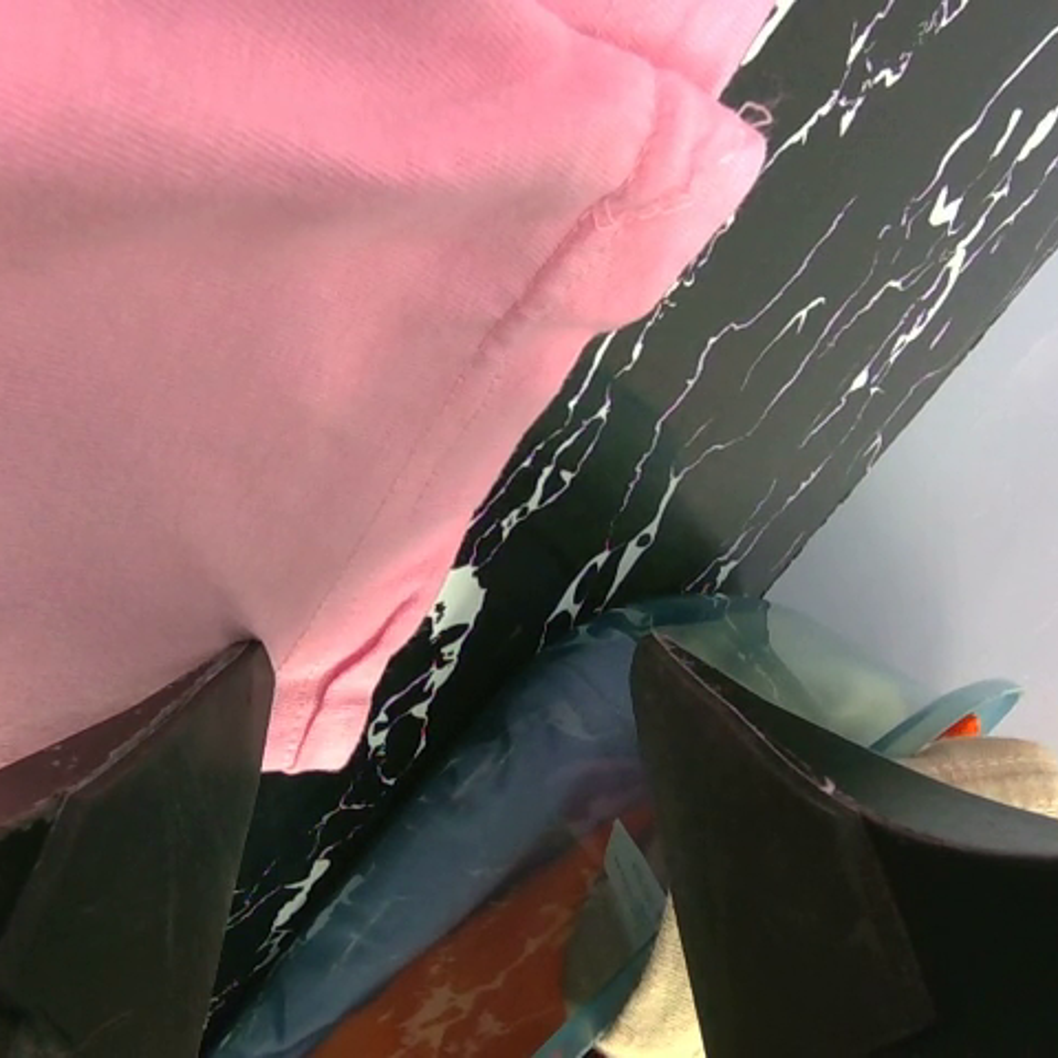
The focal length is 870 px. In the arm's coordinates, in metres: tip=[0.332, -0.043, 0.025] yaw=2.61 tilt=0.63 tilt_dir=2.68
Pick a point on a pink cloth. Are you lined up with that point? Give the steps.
Pink cloth: pixel (157, 320)
Spot straight below the gripper: (399, 609)
Gap right in the image ≈ -0.025 m
Gap up in the image ≈ 0.068 m
Image right, in the arm's axes = (cos(yaw), sin(yaw)) = (cos(2.61), sin(2.61)) = (-0.862, 0.507)
Image up, in the arm's axes = (-sin(yaw), cos(yaw)) = (-0.507, -0.862)
Move = gap right · image right + gap up · image up = -0.025 · (-0.862, 0.507) + 0.068 · (-0.507, -0.862) = (-0.013, -0.071) m
Goal = tip + move = (0.332, -0.043) + (-0.013, -0.071) = (0.319, -0.114) m
Distance to move = √((-0.013)² + (-0.071)²) = 0.072 m
Lined up (within 0.02 m)? 0.072 ≥ 0.02, so no
